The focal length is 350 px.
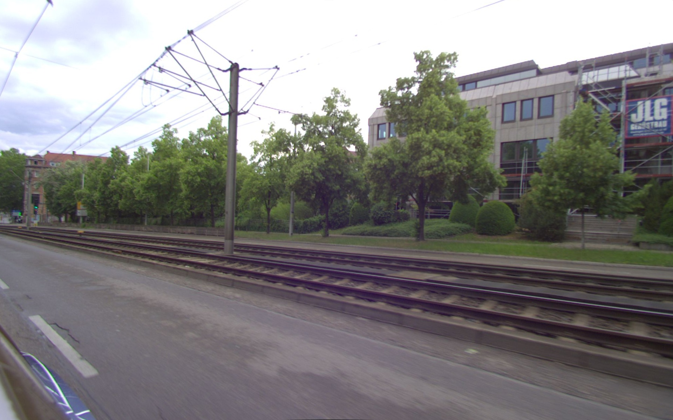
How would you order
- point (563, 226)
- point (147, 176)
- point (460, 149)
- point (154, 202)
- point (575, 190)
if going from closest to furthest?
1. point (575, 190)
2. point (460, 149)
3. point (563, 226)
4. point (147, 176)
5. point (154, 202)

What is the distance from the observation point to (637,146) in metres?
23.1

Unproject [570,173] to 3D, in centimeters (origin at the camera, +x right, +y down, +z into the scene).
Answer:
(1077, -157, 1575)

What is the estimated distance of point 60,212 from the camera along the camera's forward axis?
2881 inches

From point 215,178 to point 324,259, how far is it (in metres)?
26.4

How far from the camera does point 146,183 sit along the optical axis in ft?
135

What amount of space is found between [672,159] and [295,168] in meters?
26.5

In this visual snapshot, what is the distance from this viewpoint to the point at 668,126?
2212 cm

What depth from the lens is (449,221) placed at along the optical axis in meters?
29.7

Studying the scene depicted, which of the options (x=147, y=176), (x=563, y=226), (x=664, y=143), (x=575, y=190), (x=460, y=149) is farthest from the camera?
(x=147, y=176)

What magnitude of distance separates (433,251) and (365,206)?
33.3 feet

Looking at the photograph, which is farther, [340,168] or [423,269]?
[340,168]

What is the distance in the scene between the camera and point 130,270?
1001 cm

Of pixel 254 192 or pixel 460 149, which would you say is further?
pixel 254 192

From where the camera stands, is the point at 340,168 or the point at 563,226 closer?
the point at 563,226

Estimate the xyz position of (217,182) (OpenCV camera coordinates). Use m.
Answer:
(-11.89, -2.65, 36.54)

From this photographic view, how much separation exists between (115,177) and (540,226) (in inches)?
2347

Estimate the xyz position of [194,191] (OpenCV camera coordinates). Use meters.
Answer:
(-14.42, -1.79, 36.86)

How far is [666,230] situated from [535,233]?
598cm

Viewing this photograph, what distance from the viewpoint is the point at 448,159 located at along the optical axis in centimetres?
1781

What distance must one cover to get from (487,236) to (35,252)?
84.9 ft

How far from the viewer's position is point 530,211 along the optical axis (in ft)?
75.2

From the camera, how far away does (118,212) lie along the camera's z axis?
58593 millimetres
